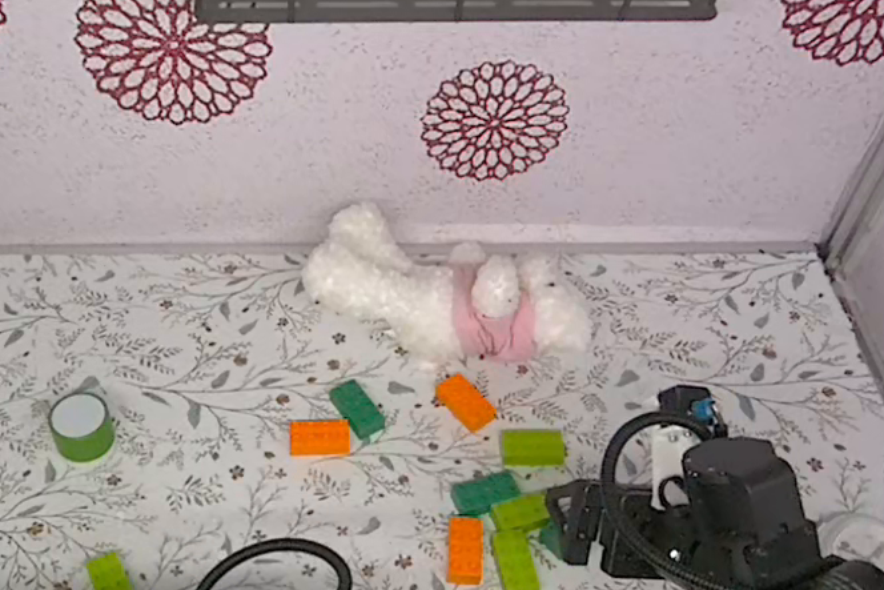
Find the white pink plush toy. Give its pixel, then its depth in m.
(465, 305), 1.047 m
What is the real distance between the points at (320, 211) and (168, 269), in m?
0.202
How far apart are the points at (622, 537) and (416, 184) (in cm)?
60.2
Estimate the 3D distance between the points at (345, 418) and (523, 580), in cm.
25.5
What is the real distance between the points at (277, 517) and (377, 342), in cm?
25.2
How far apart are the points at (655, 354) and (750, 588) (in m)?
0.566
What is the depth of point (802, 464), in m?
1.041
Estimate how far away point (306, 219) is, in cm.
125.9
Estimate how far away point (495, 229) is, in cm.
127.2
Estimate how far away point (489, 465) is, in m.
1.042
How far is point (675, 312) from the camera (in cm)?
118.4
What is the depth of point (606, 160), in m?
1.186
